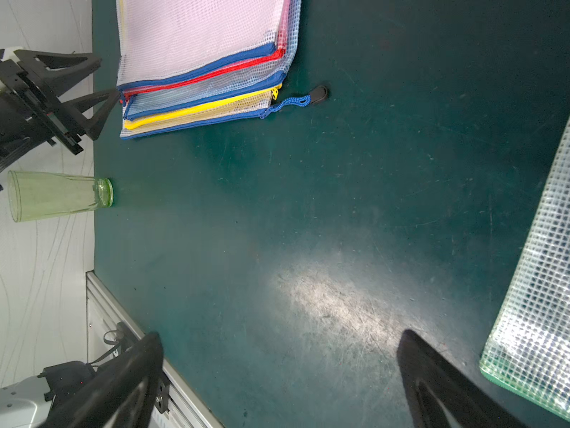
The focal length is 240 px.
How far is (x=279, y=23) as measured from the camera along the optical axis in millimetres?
226

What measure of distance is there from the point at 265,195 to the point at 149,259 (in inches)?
11.28

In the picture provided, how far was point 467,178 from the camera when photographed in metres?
0.17

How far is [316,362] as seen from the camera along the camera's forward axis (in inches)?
9.79

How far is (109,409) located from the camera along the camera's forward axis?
63 mm

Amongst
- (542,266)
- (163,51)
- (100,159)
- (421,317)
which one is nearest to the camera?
(542,266)

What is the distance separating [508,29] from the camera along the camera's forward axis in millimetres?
156

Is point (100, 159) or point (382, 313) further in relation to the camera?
point (100, 159)

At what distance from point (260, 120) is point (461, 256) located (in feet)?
0.70

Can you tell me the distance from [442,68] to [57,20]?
67.8 centimetres

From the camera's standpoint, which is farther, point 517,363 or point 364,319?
point 364,319

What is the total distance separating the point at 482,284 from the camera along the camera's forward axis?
172mm

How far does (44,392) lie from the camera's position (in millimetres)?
329

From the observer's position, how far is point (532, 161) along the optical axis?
155 millimetres

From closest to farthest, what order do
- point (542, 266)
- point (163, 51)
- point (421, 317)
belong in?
point (542, 266)
point (421, 317)
point (163, 51)

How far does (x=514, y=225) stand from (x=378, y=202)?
8.3 cm

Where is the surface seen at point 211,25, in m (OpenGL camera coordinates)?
(-0.089, 0.213, -0.284)

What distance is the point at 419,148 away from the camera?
18.6cm

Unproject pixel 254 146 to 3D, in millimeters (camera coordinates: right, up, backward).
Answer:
(-35, 72, -270)

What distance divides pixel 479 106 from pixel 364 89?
79mm

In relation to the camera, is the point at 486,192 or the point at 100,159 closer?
the point at 486,192

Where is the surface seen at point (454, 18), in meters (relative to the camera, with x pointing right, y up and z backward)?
(0.115, 0.124, -0.169)

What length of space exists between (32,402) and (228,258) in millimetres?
338
